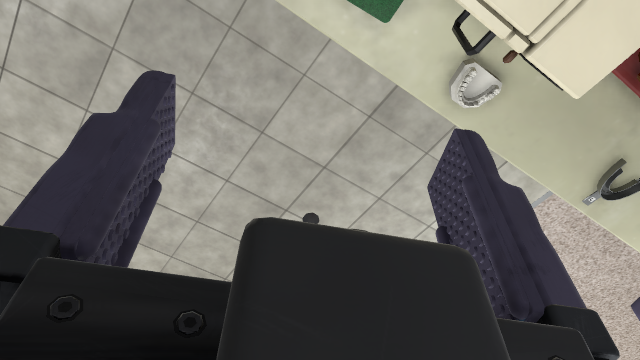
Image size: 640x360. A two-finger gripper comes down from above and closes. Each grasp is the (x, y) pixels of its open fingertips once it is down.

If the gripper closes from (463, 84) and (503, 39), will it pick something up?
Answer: No

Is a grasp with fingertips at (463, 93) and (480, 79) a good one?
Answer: No

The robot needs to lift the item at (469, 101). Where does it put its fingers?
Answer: [[445, 99], [499, 69]]

